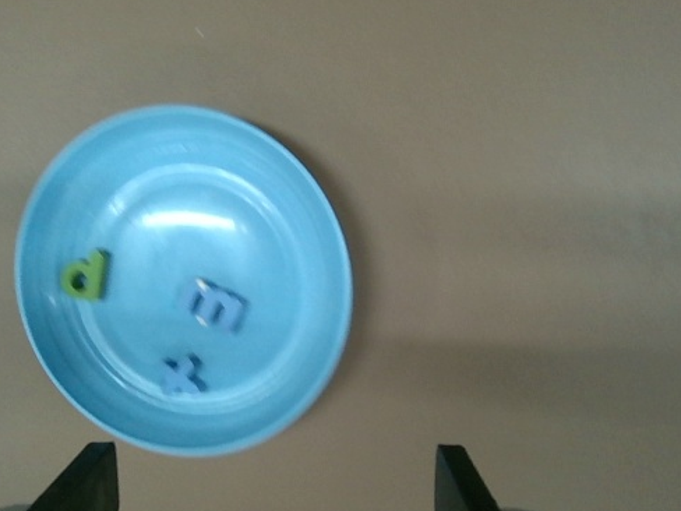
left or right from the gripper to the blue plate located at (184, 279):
Left.
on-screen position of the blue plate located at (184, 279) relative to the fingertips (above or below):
Above.
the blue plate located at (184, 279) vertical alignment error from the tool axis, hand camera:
Up: 0.042 metres.
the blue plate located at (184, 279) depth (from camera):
0.327 metres.
